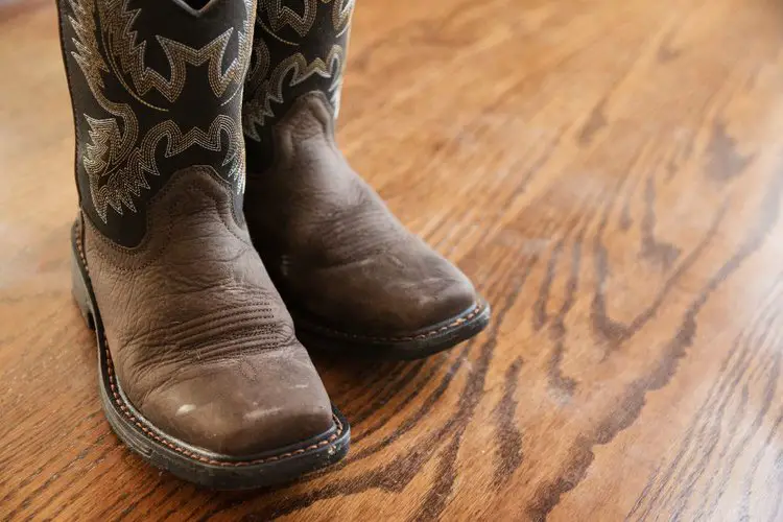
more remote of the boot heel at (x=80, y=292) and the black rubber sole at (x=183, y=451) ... the boot heel
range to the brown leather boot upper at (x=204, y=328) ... 67.4 centimetres
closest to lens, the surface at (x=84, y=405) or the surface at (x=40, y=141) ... the surface at (x=84, y=405)
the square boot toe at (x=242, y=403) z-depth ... 64.3 centimetres
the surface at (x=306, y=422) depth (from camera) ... 64.1 centimetres
